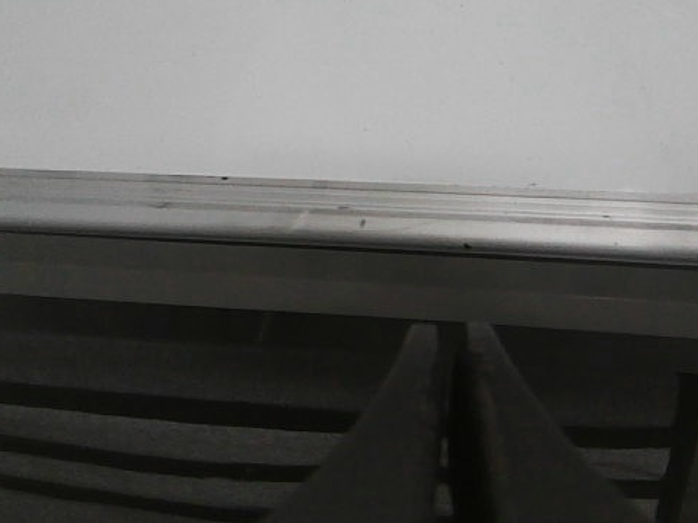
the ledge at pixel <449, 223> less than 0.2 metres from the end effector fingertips yes
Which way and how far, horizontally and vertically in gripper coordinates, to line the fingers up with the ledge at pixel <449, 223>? right 0.002 metres, down 0.022 metres
